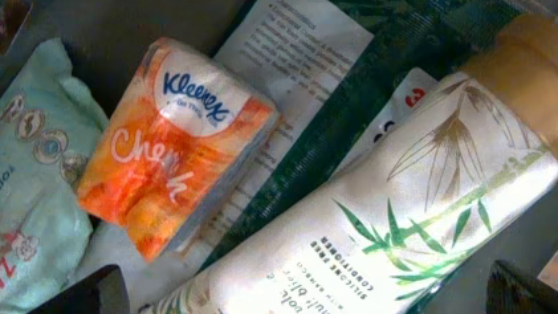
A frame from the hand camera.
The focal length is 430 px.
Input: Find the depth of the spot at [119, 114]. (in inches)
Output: roughly 6.6 inches
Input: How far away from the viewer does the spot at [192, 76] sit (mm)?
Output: roughly 157 millimeters
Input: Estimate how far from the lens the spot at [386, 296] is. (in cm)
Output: roughly 13.4 centimeters
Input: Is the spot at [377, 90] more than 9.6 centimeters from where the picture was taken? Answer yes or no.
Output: yes
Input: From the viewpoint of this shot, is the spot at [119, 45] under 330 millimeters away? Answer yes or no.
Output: yes
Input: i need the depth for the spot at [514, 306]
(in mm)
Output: roughly 80 millimeters
